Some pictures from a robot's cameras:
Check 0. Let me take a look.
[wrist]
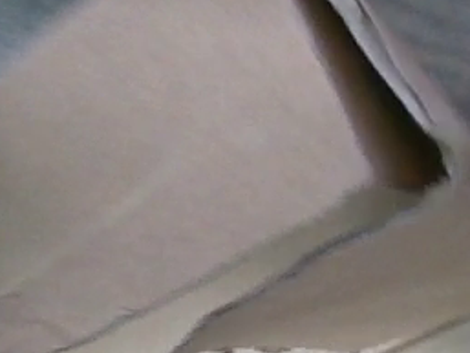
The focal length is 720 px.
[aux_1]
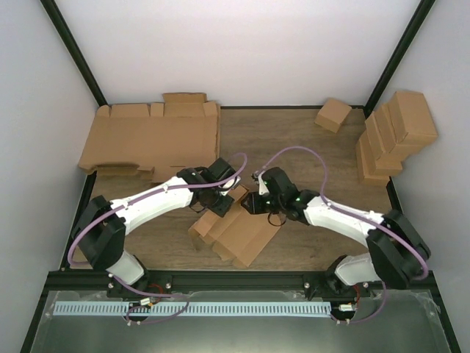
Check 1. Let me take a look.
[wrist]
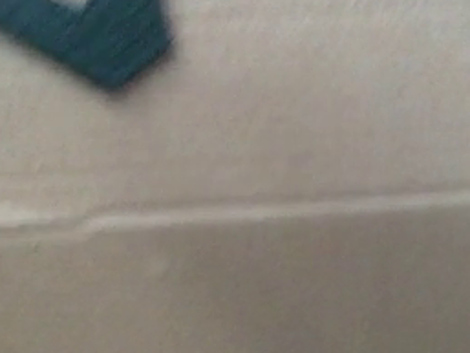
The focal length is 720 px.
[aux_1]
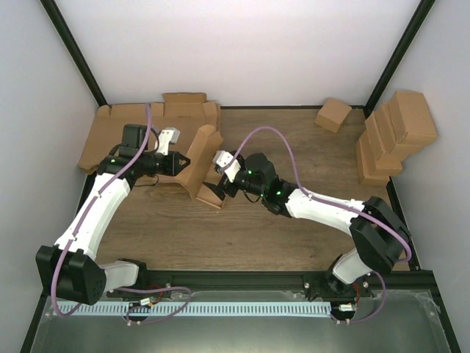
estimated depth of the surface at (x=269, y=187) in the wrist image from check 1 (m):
0.14
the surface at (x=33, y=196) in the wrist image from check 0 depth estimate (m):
0.11
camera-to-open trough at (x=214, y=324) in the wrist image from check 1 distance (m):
0.15
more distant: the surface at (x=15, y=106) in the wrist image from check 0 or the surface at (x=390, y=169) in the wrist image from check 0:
surface at (x=15, y=106) in the wrist image from check 0
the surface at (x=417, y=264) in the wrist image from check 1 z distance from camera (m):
0.15
